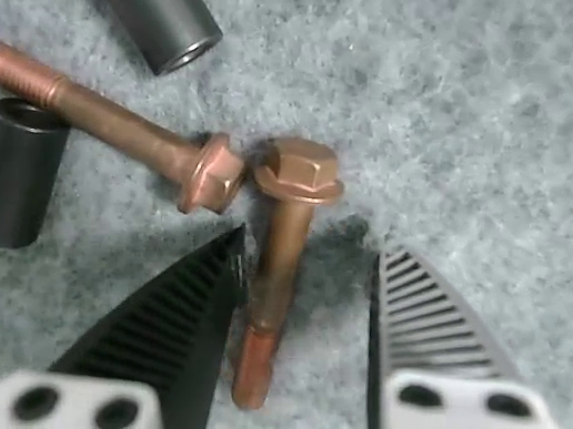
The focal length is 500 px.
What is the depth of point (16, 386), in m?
0.074
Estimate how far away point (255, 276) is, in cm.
12.7
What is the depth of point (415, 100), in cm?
11.6
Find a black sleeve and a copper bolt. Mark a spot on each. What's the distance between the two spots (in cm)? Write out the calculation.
Black sleeve: pixel (18, 175), depth ≈ 11.8 cm
Copper bolt: pixel (281, 264), depth ≈ 12.2 cm
Difference in the image plane ≈ 6.6 cm
Depth difference = 12.2 − 11.8 = 0.4 cm
Straight-line distance = √(difference in the image plane² + depth difference²) = √(6.6² + 0.4²) = 6.6 cm
